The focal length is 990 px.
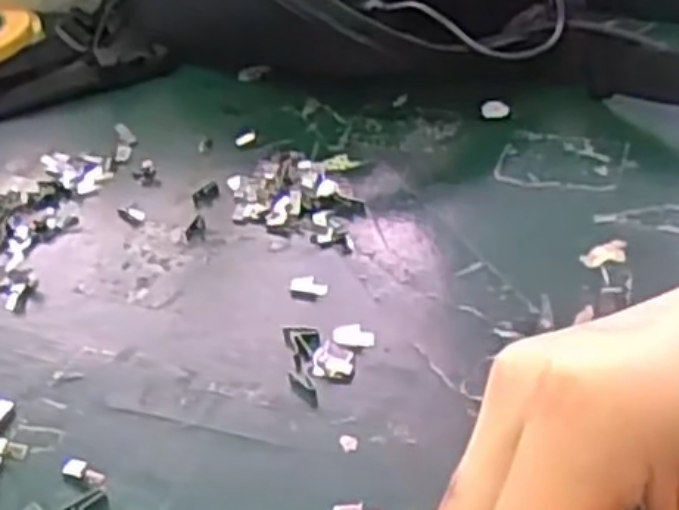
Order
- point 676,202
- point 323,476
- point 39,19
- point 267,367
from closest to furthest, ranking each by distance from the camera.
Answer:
point 323,476 < point 267,367 < point 676,202 < point 39,19

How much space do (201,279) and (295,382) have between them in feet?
0.262

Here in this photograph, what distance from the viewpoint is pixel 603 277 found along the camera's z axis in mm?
382

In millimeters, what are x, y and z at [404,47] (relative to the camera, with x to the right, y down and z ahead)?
(31, -99, 473)

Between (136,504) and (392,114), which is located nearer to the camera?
(136,504)

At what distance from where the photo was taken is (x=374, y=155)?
477mm

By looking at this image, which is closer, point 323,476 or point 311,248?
point 323,476

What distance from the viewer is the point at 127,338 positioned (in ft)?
1.273

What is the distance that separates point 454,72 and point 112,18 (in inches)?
9.02

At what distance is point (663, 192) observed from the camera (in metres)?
0.427

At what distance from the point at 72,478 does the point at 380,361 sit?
112 mm

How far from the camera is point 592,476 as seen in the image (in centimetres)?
17.6

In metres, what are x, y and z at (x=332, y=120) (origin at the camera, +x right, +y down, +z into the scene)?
(-0.004, -0.069, 0.506)

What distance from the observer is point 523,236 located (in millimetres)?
407

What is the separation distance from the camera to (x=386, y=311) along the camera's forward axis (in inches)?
15.02

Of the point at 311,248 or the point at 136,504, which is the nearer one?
the point at 136,504

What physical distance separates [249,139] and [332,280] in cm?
12.5

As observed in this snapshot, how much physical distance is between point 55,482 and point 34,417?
0.036m

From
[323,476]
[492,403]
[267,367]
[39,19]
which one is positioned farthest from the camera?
[39,19]

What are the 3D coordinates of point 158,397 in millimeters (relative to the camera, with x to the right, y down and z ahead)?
(-65, 51, 359)

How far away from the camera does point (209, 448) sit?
0.335 m

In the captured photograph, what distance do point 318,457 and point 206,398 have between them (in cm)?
5.3

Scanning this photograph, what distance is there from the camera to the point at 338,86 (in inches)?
20.84
